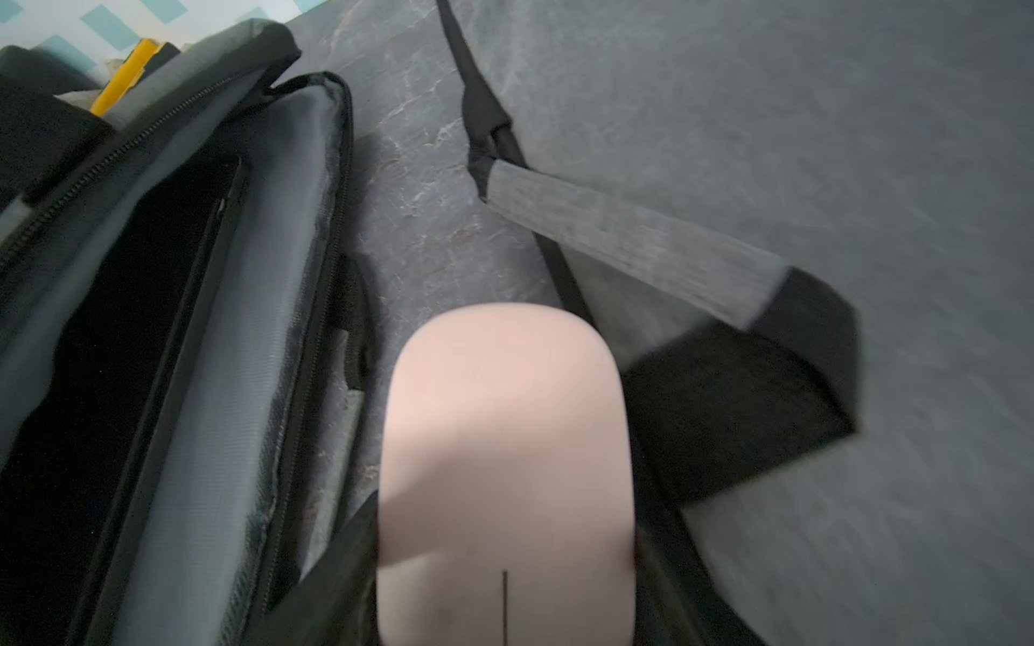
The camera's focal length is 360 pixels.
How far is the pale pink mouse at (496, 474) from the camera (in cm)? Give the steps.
True size ≈ 5.9 cm
Edge pixels: (379, 474), (631, 474)
Apparent size = 631 - 379 = 252 px
Depth = focal length × true size / apparent size = 360 × 5.9 / 252 = 8.4 cm
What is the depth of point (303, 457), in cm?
17.1
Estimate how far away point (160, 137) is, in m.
0.155
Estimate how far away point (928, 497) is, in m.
0.083
